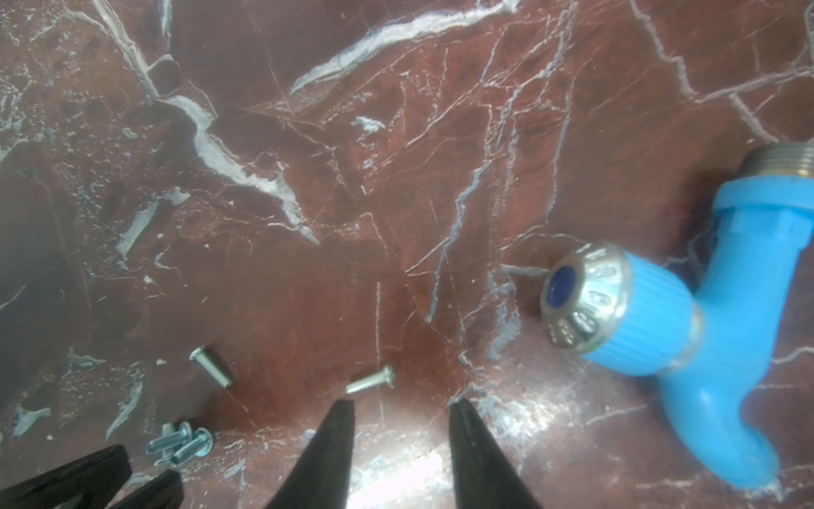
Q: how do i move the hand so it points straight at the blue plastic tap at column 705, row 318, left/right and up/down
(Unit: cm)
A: 9.7 right; 2.9 up
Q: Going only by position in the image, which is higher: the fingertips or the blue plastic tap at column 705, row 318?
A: the blue plastic tap at column 705, row 318
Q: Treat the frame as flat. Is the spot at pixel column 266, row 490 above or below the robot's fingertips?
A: below
